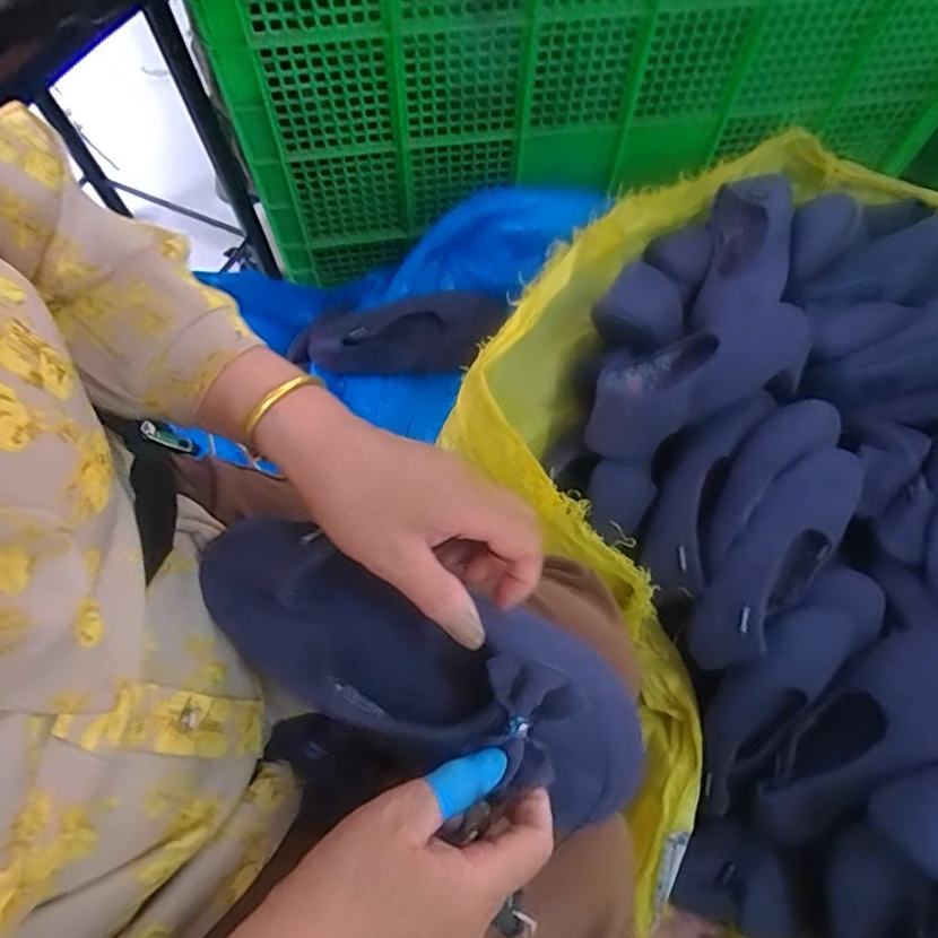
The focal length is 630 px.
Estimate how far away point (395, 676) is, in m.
0.299
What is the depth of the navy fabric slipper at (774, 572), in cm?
63.0
